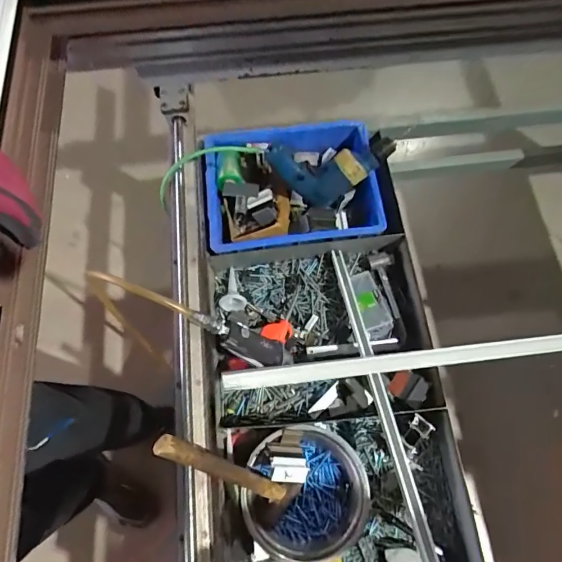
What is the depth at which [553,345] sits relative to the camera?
0.731 meters

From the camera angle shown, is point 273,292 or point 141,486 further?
point 141,486

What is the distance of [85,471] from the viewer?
3.621 feet

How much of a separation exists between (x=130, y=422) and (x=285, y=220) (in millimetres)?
627

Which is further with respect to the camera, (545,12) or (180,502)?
(545,12)

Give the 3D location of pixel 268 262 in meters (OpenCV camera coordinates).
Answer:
(-0.026, -0.039, 0.866)

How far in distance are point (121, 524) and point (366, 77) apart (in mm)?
1402

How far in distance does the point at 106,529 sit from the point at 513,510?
3.825 ft

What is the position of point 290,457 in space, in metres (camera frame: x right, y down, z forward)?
(0.016, 0.288, 0.665)

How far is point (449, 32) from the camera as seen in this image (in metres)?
0.839

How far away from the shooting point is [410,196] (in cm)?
122.6

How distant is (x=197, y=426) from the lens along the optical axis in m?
0.585

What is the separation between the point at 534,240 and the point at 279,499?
1.239 meters

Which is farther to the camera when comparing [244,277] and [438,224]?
[438,224]

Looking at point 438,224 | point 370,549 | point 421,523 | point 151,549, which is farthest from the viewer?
point 438,224

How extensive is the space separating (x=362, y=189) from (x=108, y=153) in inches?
44.07

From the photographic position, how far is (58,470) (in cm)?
109.3

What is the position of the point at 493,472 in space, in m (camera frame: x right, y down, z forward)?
(0.648, 0.583, 1.243)

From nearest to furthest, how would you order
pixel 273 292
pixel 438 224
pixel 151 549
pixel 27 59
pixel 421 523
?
pixel 27 59 < pixel 421 523 < pixel 273 292 < pixel 151 549 < pixel 438 224

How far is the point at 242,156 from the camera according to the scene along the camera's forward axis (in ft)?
2.909

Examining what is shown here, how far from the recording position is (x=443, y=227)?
1.329 metres

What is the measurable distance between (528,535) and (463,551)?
67.9 cm

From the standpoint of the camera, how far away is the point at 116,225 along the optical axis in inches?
56.11
